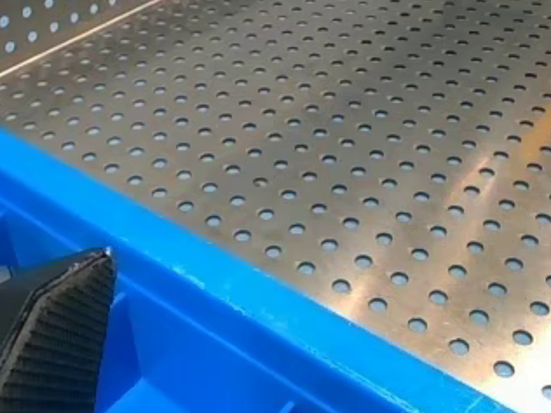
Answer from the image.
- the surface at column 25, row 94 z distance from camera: 35.1cm.
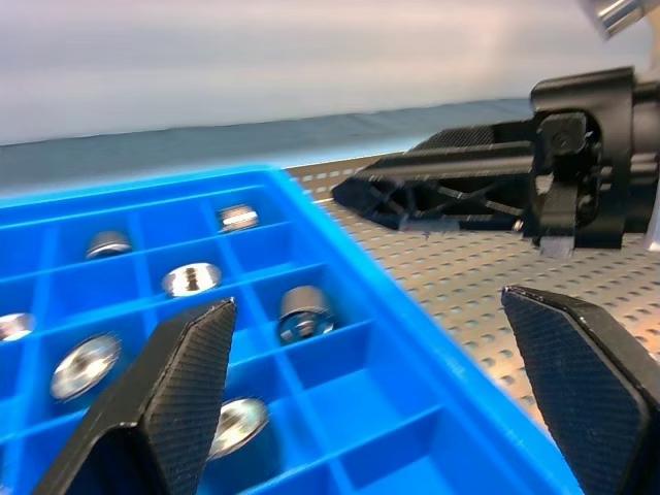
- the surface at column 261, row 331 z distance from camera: 20.6cm.
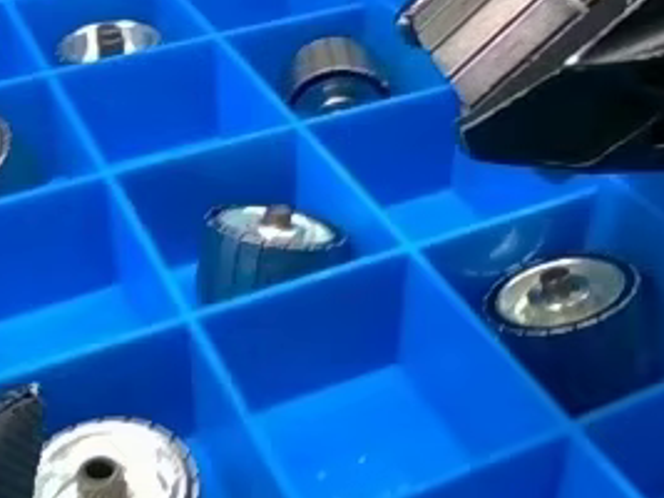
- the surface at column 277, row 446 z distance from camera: 21.4cm.
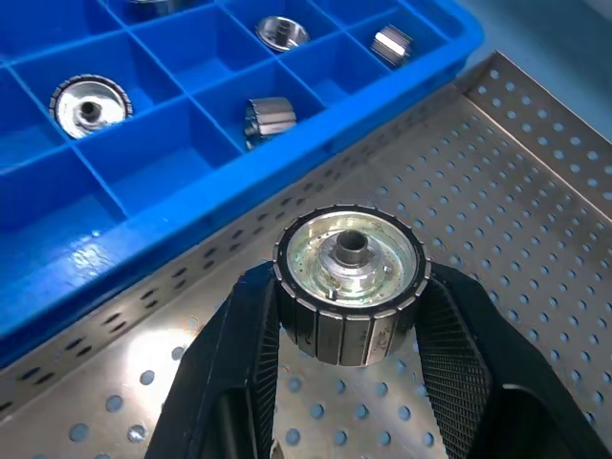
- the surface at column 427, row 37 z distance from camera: 26.2cm.
